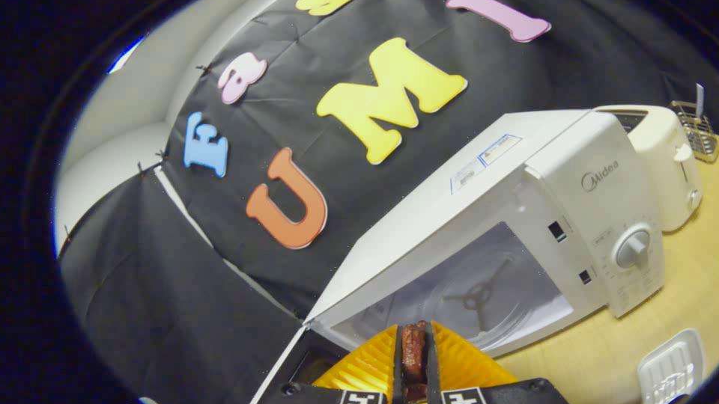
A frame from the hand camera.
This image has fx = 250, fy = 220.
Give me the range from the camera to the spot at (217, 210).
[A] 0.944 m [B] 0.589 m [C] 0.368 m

A

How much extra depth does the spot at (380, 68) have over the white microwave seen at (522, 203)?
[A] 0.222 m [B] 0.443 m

B

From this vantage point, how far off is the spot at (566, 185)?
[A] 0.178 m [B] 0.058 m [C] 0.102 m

C

